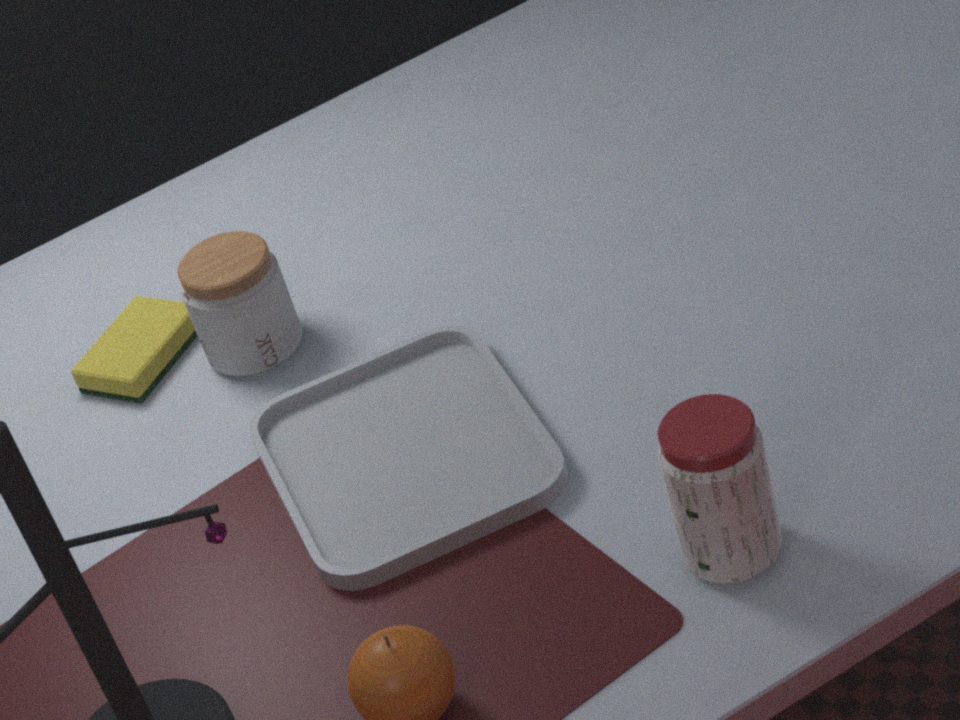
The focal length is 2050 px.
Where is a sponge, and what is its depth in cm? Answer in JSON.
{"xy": [136, 350], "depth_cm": 175.3}
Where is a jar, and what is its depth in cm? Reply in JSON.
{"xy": [239, 303], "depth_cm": 168.0}
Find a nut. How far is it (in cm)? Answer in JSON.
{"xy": [216, 532], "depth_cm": 128.9}
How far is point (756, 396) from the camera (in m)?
1.568
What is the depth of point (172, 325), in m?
1.770
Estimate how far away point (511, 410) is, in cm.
161.4
